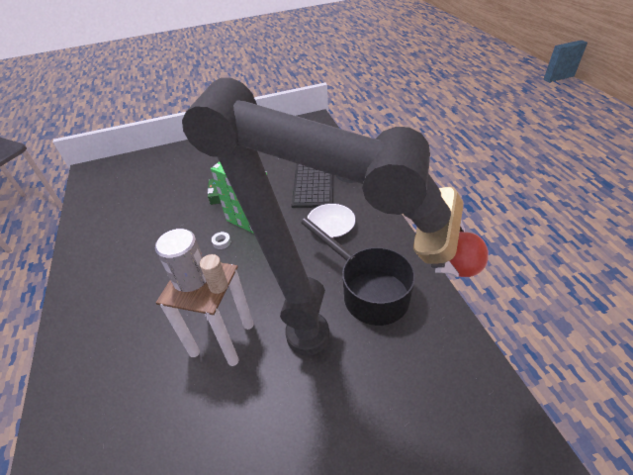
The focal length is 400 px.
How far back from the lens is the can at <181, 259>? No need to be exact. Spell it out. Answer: Seventy-four centimetres
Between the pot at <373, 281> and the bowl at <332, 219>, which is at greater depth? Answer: The bowl
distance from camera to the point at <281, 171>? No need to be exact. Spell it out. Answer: One hundred forty-three centimetres
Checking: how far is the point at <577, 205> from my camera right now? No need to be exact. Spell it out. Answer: Two hundred twenty-six centimetres
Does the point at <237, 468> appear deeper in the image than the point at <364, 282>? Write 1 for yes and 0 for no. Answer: 0
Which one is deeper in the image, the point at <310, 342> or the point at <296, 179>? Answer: The point at <296, 179>
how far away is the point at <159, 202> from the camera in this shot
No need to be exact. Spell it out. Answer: One hundred thirty-five centimetres
